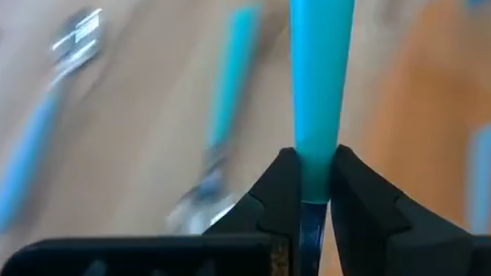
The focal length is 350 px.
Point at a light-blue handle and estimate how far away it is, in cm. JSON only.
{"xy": [12, 191], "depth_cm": 22.5}
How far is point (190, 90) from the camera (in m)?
0.27
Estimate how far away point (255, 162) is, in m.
0.25
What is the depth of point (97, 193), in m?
0.23
